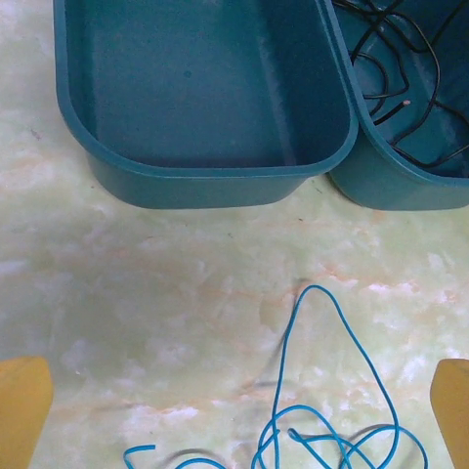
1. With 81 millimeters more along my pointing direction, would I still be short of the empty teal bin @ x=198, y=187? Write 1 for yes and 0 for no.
1
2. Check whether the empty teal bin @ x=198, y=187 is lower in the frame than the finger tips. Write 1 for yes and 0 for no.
0
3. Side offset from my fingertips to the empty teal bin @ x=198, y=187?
23 millimeters to the left
